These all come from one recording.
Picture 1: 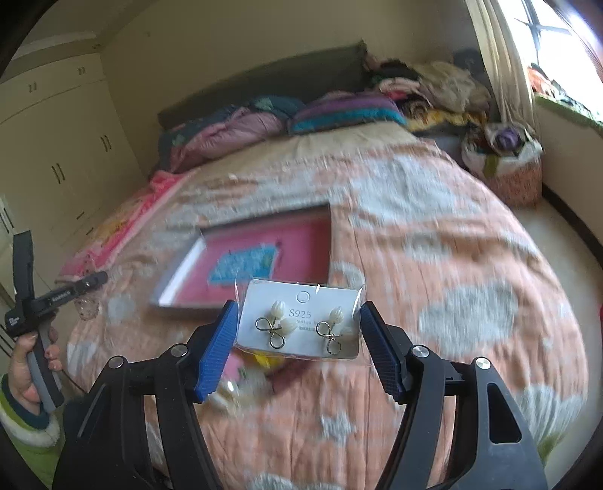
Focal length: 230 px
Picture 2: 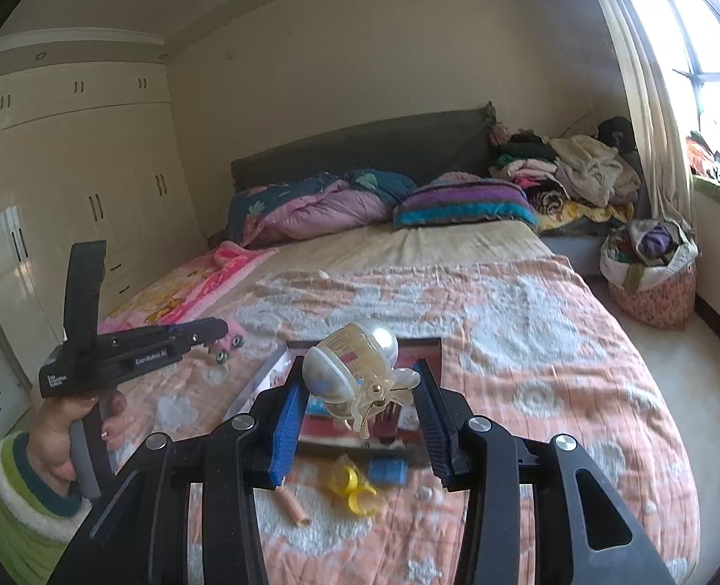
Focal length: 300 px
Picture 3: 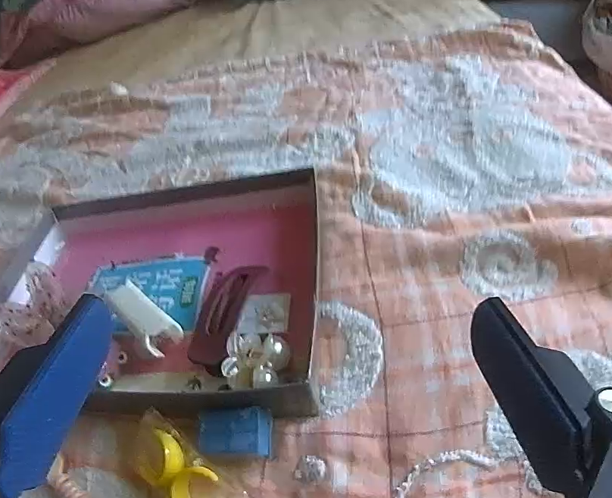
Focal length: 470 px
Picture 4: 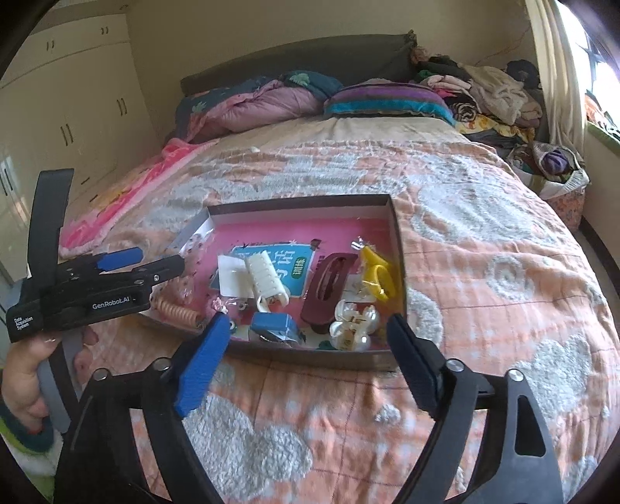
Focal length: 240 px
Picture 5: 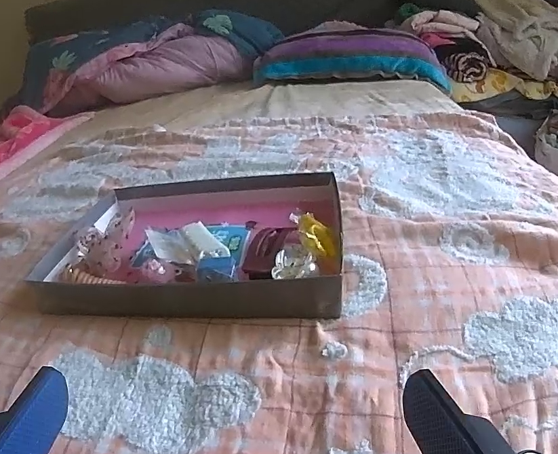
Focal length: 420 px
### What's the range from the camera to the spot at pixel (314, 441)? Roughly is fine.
9 in

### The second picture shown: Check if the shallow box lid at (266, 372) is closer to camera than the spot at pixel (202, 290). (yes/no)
Yes

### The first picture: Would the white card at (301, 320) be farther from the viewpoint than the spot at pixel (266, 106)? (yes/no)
No

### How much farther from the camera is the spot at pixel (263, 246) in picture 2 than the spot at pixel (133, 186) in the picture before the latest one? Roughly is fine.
32 in

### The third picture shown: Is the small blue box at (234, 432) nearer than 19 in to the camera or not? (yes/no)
Yes

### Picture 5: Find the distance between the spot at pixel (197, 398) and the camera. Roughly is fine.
11 in

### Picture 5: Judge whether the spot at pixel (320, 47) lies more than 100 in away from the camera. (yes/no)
No

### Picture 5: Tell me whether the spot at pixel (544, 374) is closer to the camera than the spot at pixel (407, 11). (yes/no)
Yes

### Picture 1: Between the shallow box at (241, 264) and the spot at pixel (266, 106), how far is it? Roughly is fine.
47 in

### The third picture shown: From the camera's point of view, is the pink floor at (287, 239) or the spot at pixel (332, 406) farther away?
The pink floor at (287, 239)

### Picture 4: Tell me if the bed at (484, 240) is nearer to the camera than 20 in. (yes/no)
Yes

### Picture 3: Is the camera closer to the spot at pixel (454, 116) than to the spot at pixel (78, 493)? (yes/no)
No

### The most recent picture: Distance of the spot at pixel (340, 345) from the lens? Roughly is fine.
12 in

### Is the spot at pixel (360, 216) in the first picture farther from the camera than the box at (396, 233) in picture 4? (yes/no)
Yes

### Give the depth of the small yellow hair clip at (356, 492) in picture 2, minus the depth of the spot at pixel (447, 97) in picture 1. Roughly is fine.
-31 in

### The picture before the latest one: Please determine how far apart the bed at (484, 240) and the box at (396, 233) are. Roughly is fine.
5 in

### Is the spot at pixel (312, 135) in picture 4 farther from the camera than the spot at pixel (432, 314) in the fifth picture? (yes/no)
Yes

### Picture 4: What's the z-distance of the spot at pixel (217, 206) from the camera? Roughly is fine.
15 in

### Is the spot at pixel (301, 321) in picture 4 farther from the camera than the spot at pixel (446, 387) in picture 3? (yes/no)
No

